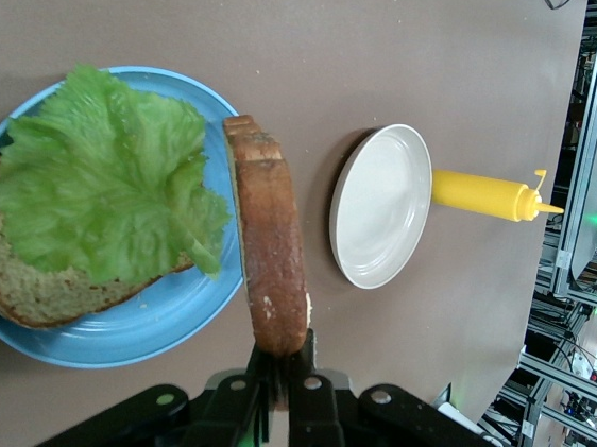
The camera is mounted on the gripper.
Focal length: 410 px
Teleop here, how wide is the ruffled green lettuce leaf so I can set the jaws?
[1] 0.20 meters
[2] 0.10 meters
2
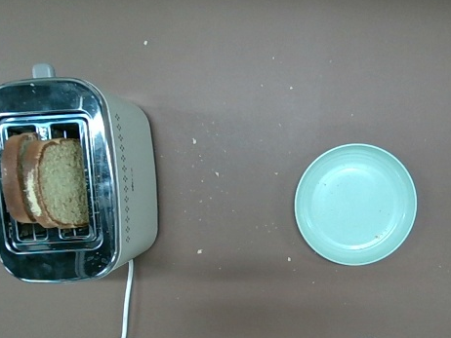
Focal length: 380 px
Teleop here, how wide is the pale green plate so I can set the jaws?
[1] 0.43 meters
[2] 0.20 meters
2
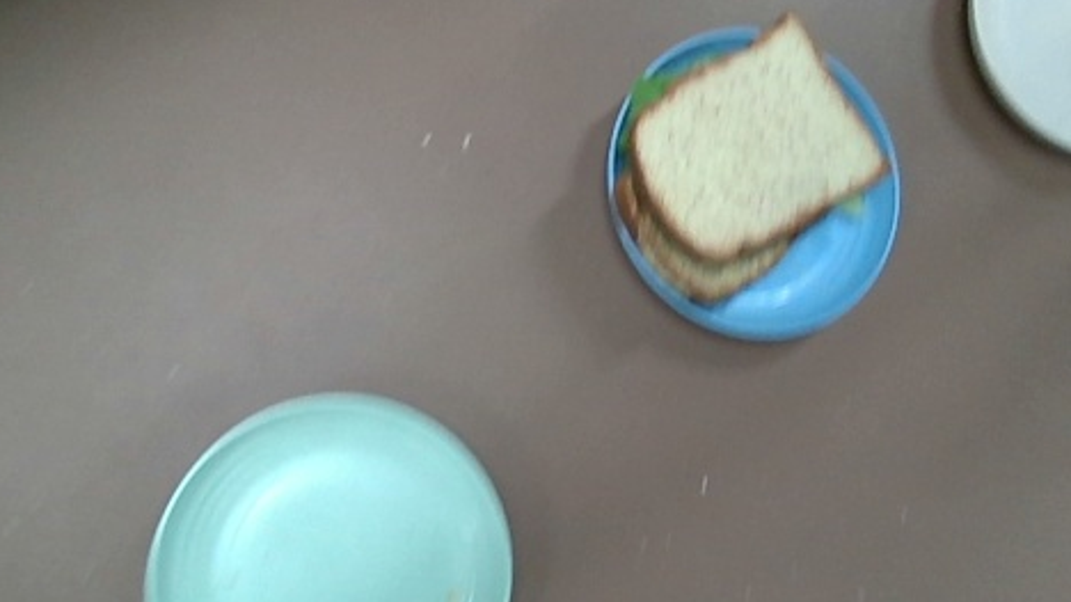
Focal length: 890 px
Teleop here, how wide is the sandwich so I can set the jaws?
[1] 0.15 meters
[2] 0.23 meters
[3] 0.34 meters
1
